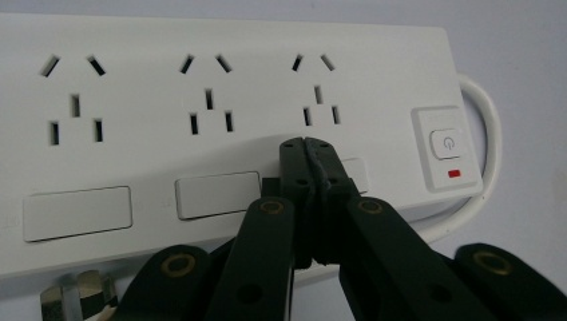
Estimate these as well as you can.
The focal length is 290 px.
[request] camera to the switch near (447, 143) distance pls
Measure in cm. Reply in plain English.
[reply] The depth of the switch near (447, 143) is 13.0cm.
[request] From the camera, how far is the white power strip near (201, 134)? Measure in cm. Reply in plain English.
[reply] Looking through the camera, the white power strip near (201, 134) is about 10.6cm away.
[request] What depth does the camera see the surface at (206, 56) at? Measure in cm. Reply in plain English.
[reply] From where the picture was taken, the surface at (206, 56) is about 11.2cm away.
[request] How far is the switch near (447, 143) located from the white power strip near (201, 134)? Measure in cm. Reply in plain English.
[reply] The distance of the switch near (447, 143) from the white power strip near (201, 134) is about 10.7cm.
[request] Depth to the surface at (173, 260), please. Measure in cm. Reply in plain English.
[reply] The distance between the lens and the surface at (173, 260) is 6.0cm.
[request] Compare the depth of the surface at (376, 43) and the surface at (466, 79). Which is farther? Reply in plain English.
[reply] Comparing the surface at (466, 79) and the surface at (376, 43), the more distant object is the surface at (466, 79).
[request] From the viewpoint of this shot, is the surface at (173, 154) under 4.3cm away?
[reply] nope
